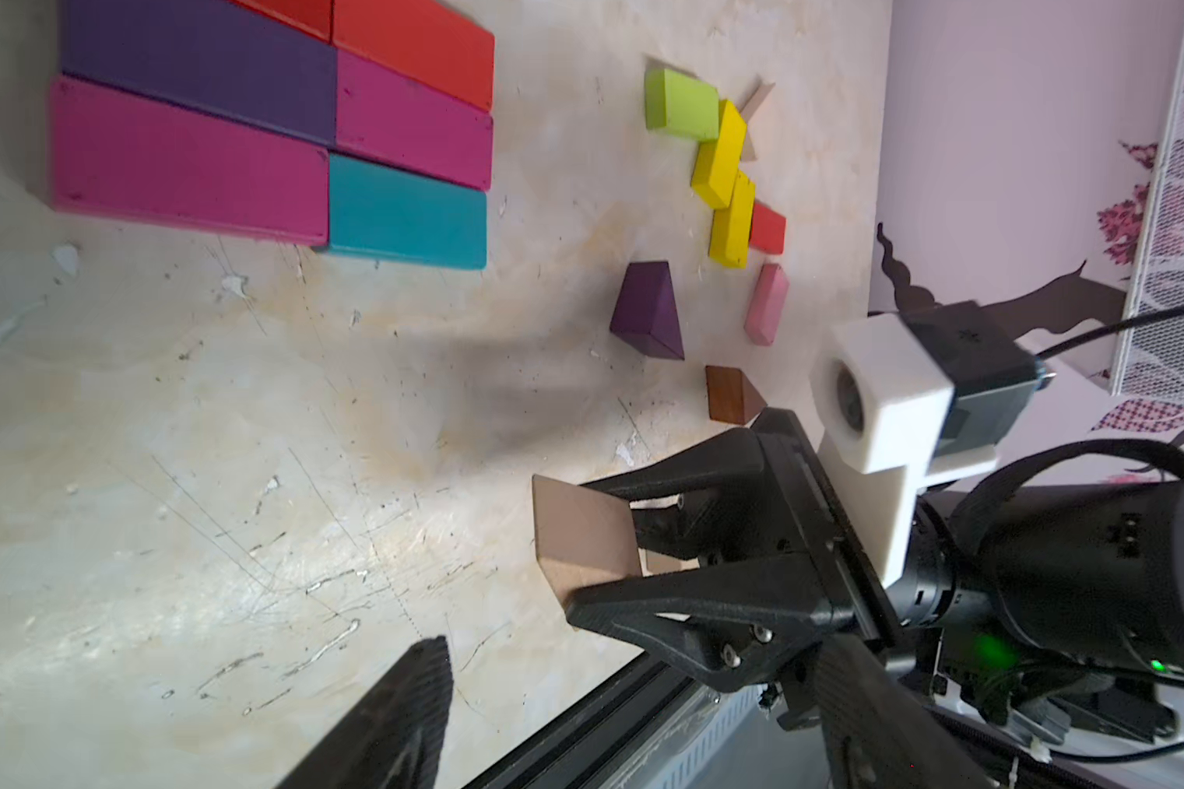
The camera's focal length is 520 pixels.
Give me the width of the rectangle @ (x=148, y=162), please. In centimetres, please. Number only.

2.9

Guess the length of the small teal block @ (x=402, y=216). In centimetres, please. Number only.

5.7

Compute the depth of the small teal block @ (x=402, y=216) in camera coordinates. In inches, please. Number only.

7.4

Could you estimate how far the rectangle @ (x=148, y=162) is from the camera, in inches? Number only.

5.3

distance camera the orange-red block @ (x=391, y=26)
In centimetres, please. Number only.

17.9

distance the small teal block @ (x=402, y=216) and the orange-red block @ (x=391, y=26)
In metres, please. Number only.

0.059

